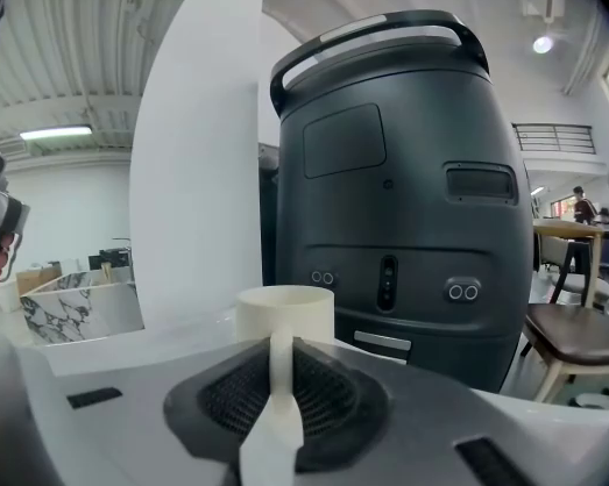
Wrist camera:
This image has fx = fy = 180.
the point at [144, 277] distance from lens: 201 mm
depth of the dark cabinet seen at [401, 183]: 248 mm
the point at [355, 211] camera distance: 289 mm
